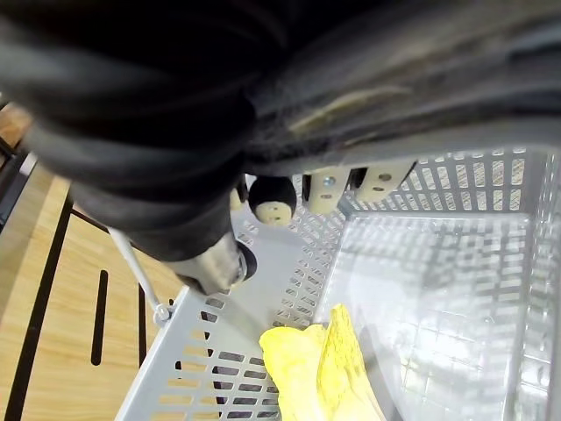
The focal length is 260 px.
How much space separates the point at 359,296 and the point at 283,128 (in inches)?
12.39

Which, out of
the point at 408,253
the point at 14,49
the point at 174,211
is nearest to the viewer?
the point at 14,49

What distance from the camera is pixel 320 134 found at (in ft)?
0.21

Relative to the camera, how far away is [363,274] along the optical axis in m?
0.35

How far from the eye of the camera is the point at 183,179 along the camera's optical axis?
60mm

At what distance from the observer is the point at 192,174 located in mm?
60

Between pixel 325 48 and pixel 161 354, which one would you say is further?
pixel 161 354

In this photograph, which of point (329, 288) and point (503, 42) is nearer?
point (503, 42)

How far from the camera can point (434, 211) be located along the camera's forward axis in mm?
323

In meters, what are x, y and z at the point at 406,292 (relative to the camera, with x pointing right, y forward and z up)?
(0.156, 0.310, -0.084)

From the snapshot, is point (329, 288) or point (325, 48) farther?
point (329, 288)

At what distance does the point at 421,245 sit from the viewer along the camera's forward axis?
32.4 centimetres

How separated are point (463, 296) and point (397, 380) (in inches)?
4.39

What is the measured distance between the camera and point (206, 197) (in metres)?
0.07

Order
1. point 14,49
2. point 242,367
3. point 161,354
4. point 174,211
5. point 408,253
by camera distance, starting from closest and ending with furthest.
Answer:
point 14,49 → point 174,211 → point 161,354 → point 242,367 → point 408,253

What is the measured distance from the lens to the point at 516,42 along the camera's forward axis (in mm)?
39

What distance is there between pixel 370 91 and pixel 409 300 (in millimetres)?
310

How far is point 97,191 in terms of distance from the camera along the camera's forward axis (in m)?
0.06

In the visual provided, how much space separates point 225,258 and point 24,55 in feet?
0.23

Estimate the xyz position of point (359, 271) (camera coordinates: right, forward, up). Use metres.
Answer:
(0.115, 0.351, -0.067)

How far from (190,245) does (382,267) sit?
31.2cm

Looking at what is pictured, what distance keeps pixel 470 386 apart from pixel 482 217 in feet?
0.57

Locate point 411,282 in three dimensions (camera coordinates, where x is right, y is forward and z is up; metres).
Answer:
(0.163, 0.311, -0.073)
